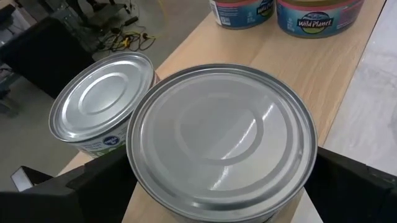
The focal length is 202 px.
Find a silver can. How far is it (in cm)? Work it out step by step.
Position in the image: (222, 143)
Endpoints: (126, 143), (316, 143)
Size in the image = 316 - 126 = 190 px
Real size: about 7.9 cm
Distance = focal length * real size / size in the image = 202 * 7.9 / 190 = 8.4 cm
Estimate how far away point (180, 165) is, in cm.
8.3
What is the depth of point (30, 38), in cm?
187.1
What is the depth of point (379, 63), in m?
0.330
